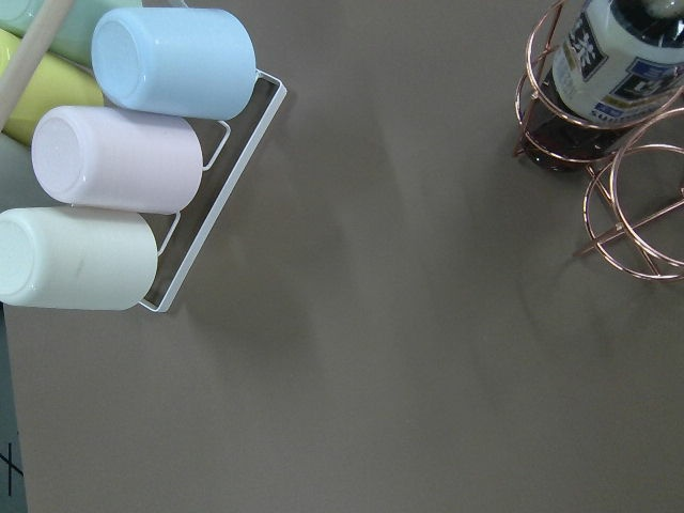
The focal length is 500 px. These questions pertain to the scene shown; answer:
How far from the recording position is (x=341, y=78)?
433 millimetres

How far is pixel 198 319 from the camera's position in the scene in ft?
1.422

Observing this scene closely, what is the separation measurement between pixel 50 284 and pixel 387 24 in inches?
13.14

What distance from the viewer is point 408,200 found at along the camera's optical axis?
40.6 cm

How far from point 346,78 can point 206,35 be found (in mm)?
147

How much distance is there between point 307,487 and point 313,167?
26.3cm

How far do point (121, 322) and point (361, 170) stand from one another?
10.02 inches

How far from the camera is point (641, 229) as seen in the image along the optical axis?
0.367 metres

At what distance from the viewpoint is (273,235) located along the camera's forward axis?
428 millimetres

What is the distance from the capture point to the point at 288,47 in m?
0.448

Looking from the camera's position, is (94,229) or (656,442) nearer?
(94,229)

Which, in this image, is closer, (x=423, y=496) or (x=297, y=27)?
(x=423, y=496)

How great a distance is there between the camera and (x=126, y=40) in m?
0.295

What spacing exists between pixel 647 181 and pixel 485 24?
0.179 meters

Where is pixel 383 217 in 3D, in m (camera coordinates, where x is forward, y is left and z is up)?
(0.409, -0.033, 0.035)

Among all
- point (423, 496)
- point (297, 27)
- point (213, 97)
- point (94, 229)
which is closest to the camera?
point (94, 229)

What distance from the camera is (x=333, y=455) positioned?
15.46 inches

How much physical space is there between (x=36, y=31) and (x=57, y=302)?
0.526 ft

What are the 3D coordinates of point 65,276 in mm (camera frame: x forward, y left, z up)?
(296, 165, -10)

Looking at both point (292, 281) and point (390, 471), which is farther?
point (292, 281)

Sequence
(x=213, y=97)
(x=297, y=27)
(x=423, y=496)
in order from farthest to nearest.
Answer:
1. (x=297, y=27)
2. (x=423, y=496)
3. (x=213, y=97)

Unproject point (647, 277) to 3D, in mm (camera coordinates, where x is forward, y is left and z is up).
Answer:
(310, -190, -11)

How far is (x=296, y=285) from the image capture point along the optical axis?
41.8 centimetres
